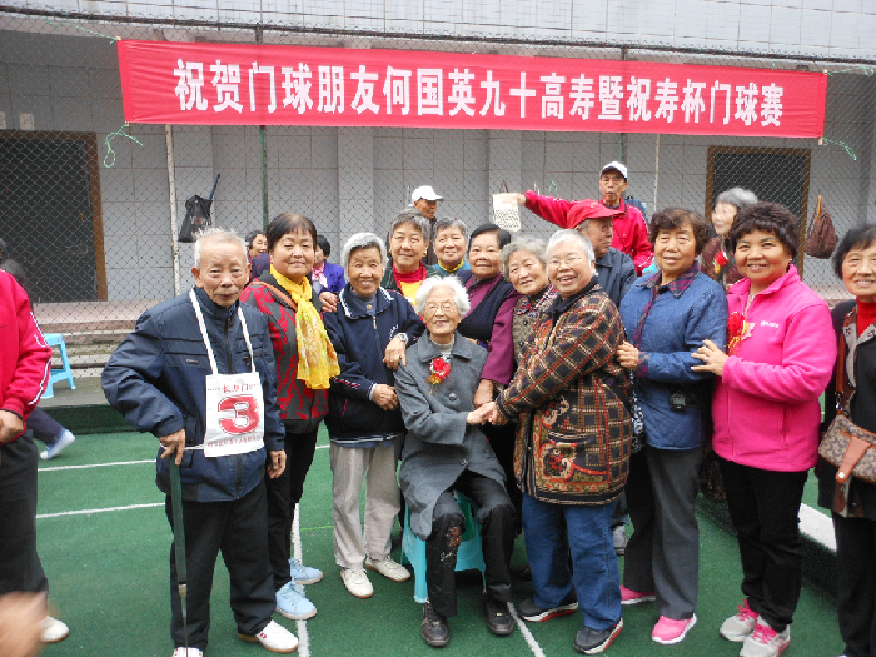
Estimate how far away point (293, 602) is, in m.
2.772
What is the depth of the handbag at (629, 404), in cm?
274.1
